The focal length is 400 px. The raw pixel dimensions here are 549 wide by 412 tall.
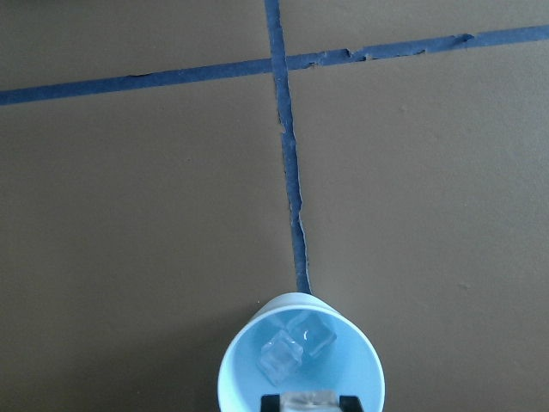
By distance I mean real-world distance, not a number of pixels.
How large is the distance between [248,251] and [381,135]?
0.390 ft

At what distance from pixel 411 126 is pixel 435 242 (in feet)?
0.262

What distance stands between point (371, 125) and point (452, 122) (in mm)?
54

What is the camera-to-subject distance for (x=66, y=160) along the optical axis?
0.273 m

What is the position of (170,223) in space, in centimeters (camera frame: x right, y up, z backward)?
(-7.1, -1.2, -27.0)

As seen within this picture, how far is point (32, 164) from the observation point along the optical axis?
27.3 cm

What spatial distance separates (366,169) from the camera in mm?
268

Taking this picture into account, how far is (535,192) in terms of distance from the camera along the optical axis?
0.265 metres

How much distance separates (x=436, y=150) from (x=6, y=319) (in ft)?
1.034

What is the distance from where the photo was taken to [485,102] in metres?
0.267

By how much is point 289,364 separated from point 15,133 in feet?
0.794

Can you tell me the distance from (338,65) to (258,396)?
0.215 metres

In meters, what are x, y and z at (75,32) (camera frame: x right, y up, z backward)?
(-0.138, 0.120, -0.274)

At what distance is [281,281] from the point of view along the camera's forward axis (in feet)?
0.879

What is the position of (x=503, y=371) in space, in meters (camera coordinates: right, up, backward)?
(0.153, -0.110, -0.264)

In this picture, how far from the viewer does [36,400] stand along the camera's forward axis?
0.888 ft

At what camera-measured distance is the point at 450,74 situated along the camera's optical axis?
0.878 feet

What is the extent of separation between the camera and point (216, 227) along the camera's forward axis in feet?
0.885
